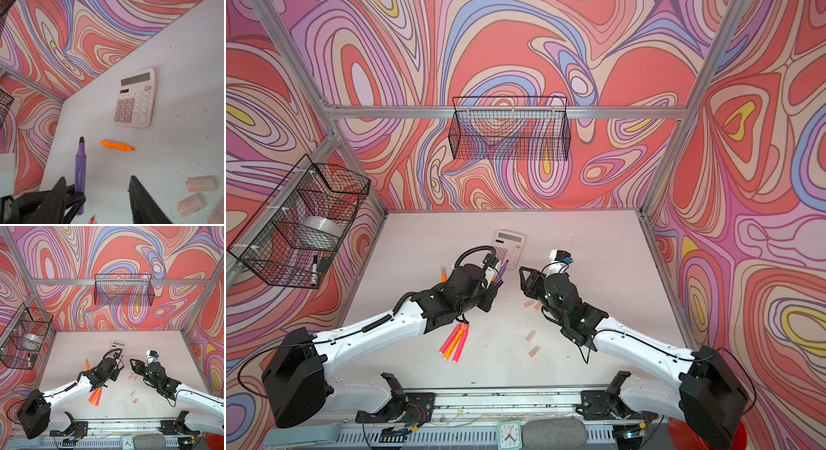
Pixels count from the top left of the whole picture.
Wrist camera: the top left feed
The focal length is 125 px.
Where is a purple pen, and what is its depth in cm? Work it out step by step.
Location: (80, 164)
Opposite edges: (79, 192), (82, 136)
Size in pixels = sqrt((82 - 79)^2 + (192 - 136)^2) = 56 px
Actual size ≈ 7.7 cm
Depth = focal length * actual size / size in pixels = 125 * 7.7 / 56 = 17.2 cm
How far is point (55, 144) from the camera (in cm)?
66.0
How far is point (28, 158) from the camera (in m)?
0.66
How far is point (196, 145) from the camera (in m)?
0.23
